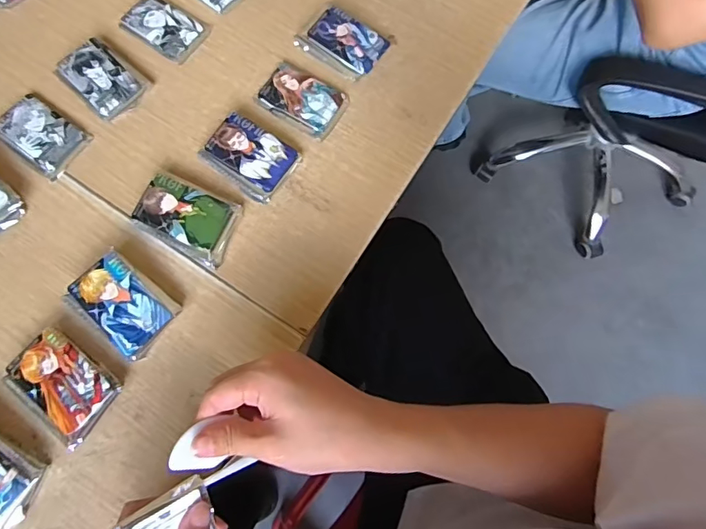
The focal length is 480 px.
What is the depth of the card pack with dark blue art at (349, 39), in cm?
55.3
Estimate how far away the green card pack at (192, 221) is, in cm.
47.9
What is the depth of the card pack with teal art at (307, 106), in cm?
53.4
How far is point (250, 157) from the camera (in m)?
0.493
